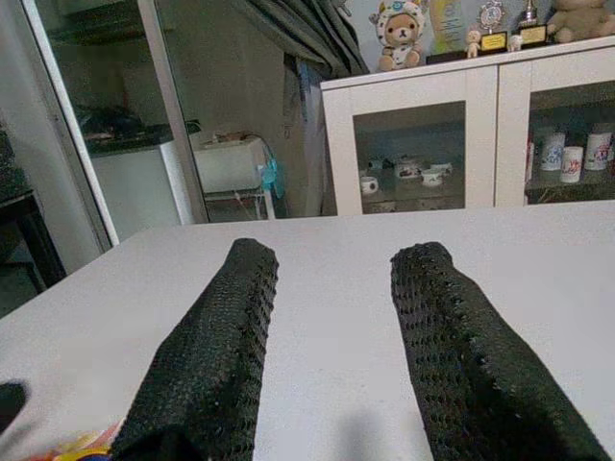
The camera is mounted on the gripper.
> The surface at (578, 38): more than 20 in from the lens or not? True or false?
True.
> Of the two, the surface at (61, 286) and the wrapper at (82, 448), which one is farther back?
surface at (61, 286)
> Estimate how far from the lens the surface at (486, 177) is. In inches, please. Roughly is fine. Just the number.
33
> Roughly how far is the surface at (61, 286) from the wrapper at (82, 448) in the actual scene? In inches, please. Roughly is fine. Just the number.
13
